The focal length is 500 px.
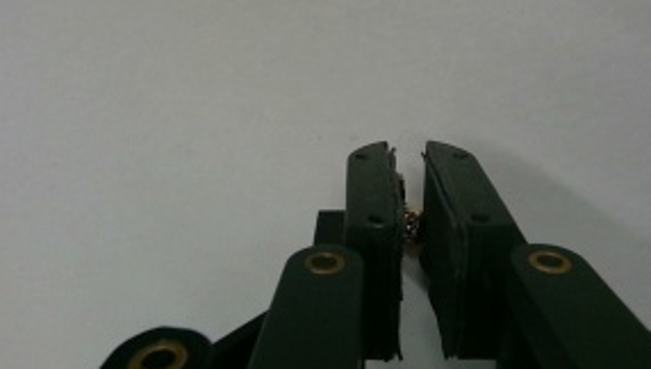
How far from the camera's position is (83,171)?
152mm

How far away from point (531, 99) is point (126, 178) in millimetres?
113

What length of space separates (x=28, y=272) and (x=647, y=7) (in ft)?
0.58

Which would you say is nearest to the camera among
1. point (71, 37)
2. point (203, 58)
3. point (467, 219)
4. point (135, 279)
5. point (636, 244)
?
point (467, 219)

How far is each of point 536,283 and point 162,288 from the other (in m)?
0.09

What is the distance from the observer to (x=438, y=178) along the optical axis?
86 millimetres

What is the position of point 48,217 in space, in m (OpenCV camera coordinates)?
(-0.079, 0.009, 0.149)

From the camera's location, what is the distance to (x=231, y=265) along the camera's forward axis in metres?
0.12

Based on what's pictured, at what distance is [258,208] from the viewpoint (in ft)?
0.42

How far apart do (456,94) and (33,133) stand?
0.442 ft

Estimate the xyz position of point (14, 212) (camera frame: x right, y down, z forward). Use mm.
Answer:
(-91, 8, 154)

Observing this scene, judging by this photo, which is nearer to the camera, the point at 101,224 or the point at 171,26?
the point at 101,224

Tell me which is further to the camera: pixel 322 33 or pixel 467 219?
pixel 322 33

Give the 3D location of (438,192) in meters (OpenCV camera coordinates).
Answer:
(0.019, 0.001, 0.083)

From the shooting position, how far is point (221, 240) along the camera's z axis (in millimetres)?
128

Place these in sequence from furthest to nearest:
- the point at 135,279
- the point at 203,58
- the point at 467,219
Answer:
the point at 203,58, the point at 135,279, the point at 467,219

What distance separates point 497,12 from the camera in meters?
0.13

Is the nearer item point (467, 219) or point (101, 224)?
point (467, 219)

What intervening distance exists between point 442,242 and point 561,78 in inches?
2.54

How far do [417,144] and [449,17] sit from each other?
4.1 centimetres

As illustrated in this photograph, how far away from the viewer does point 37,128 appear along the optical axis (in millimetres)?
167

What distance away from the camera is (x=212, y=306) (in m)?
0.12

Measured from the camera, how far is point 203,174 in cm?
13.8
